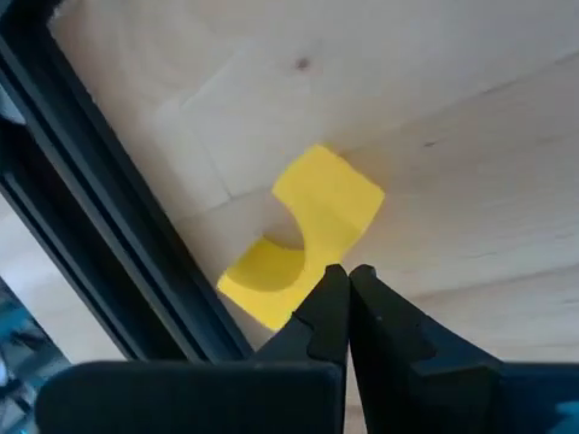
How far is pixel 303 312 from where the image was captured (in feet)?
0.25

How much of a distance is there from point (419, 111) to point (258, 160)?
0.06m

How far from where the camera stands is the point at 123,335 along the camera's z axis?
216 millimetres

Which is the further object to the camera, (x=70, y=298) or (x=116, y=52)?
(x=70, y=298)

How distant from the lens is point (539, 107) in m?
0.10

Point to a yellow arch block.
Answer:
(310, 229)

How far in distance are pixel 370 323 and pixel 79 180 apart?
15.7cm

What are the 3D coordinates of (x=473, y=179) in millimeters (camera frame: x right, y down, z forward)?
(56, -12, 116)

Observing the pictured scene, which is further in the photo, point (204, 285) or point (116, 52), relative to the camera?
point (204, 285)

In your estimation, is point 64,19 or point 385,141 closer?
point 385,141

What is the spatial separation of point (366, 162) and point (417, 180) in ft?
0.06

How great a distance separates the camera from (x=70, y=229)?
0.21 meters

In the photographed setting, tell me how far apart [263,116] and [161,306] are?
0.11 m

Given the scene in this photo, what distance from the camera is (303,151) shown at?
0.456ft

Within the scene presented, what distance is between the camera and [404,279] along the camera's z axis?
143mm

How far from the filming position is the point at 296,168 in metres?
0.13

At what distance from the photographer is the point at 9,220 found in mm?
251

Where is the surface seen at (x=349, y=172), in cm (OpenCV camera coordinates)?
(2.0, -1.5, 13.2)
